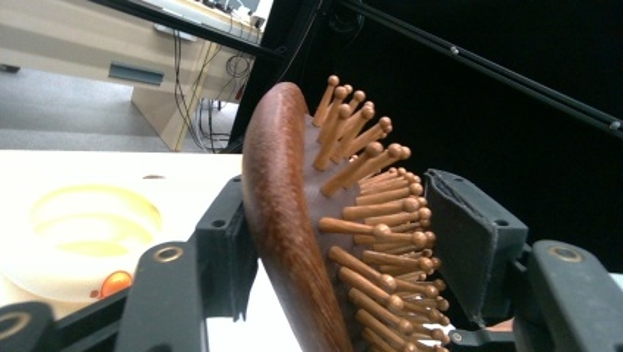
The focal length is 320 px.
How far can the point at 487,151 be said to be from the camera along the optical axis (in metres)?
1.047

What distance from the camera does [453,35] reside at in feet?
3.564

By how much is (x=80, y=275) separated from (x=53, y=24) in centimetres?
129.3

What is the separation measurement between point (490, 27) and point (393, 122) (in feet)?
1.483

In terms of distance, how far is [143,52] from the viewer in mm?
1299

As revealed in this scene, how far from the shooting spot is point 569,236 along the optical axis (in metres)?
0.921

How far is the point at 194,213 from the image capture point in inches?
16.38

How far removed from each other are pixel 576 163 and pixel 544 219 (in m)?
0.184

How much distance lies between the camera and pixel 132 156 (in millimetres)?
481

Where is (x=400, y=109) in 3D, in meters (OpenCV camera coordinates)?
(0.350, -0.266, 1.266)

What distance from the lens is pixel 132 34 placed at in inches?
48.62

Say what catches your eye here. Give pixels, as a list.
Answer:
- brush [284, 220]

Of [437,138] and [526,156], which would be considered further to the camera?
[437,138]

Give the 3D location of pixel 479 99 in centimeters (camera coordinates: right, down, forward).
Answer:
(55.1, -25.4, 104.3)

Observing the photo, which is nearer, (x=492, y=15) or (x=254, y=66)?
(x=492, y=15)

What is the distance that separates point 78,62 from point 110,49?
0.123 metres

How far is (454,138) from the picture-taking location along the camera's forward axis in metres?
1.120

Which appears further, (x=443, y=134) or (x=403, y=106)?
(x=403, y=106)
